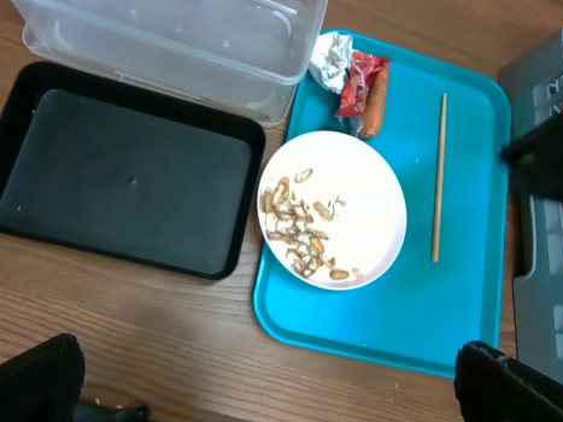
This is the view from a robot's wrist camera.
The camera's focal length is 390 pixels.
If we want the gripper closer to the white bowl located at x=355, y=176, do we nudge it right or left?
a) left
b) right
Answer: b) right
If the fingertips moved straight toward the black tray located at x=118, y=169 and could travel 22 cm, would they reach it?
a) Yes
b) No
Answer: b) No
